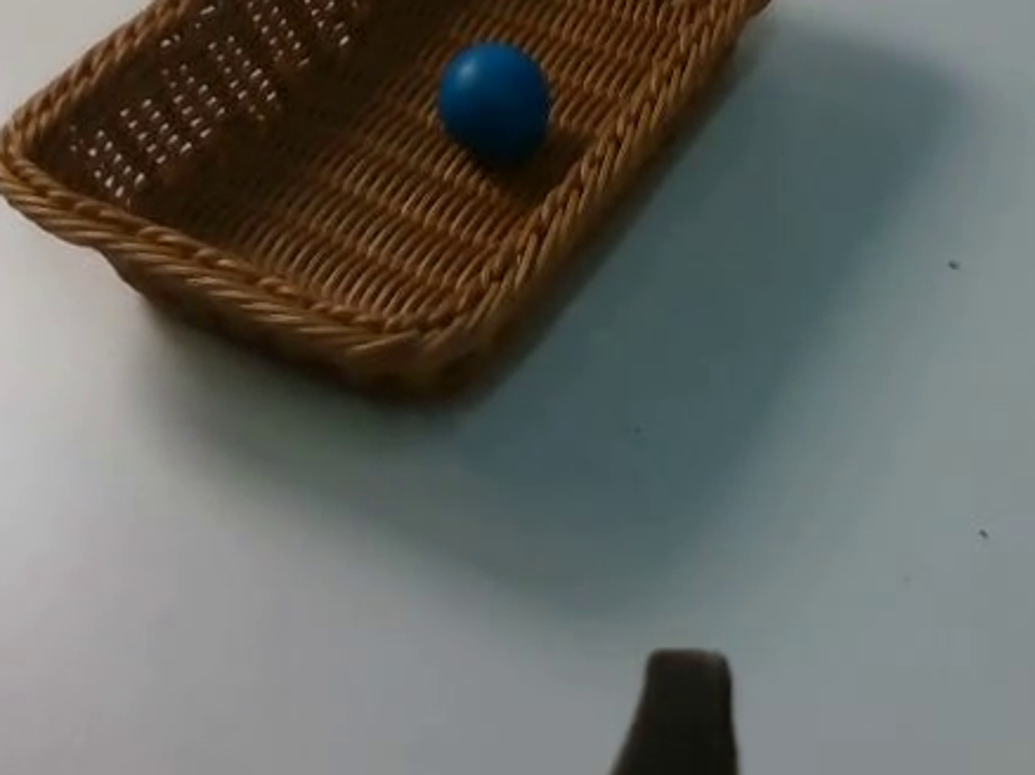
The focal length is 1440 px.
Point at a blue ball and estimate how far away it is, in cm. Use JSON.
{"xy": [497, 95], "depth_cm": 53.8}
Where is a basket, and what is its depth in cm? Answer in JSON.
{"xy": [249, 150], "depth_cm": 57.2}
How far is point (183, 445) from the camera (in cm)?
48.8
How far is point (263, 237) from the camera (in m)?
0.540
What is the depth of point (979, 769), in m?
0.412
